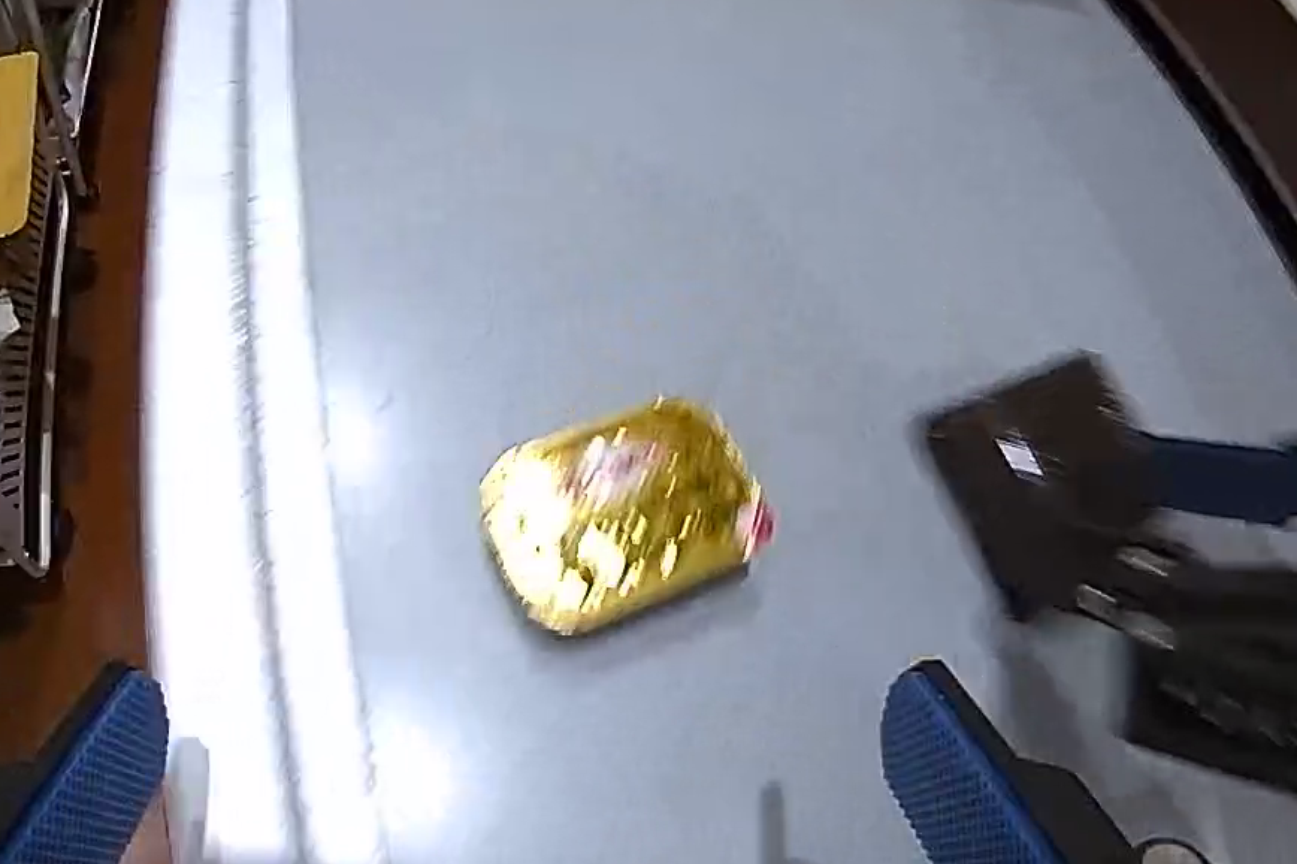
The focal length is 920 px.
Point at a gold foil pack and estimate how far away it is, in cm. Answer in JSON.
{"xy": [622, 511], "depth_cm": 16.5}
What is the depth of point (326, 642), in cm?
16.3
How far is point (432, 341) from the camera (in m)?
0.196
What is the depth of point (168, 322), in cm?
16.9
